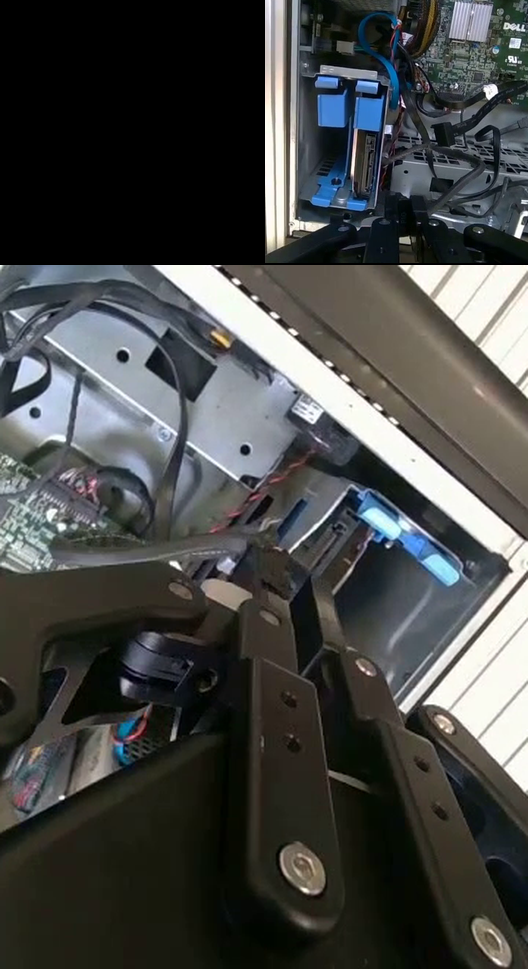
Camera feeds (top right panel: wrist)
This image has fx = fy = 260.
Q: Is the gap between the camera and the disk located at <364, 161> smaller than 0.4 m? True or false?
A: true
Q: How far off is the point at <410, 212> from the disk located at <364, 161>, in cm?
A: about 8.7 cm
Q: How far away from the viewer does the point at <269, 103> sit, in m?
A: about 0.359 m
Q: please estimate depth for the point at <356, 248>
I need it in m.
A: about 0.102 m
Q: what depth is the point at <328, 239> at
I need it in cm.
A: about 9.9 cm
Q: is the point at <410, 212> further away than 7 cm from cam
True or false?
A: true
